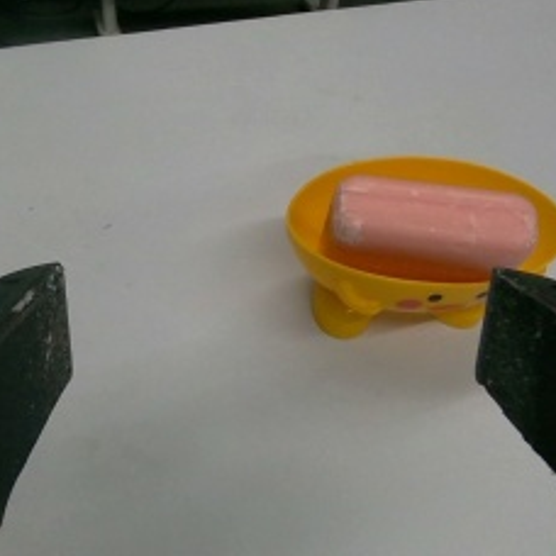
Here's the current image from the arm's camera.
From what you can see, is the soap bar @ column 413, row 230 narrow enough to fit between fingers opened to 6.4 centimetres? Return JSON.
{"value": true}
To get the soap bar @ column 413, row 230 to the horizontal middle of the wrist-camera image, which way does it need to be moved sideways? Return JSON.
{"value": "left"}
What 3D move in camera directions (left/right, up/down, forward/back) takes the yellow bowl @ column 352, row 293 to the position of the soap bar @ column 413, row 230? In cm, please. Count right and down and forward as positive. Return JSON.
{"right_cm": 1.8, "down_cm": -2.5, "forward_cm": -2.0}
